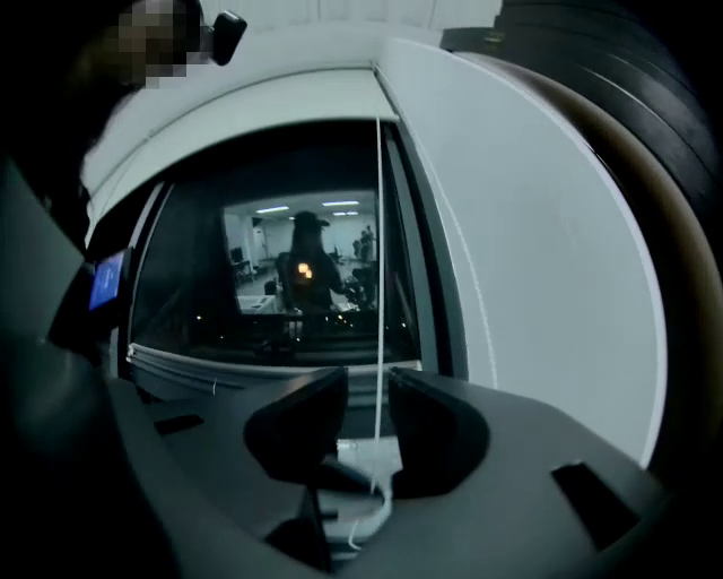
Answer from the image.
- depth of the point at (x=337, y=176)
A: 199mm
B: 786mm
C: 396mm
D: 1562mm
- C
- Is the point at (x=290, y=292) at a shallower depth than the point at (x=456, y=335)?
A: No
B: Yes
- A
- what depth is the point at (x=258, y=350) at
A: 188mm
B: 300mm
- B
